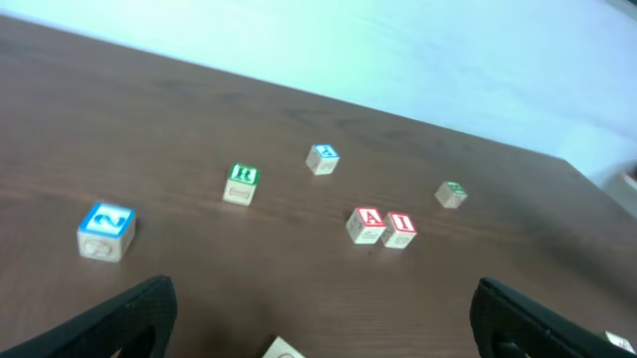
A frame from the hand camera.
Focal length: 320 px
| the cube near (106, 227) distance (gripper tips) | 216 mm. |
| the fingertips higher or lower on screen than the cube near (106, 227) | Lower. |
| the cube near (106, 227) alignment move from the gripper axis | 161 mm left; 66 mm down. |
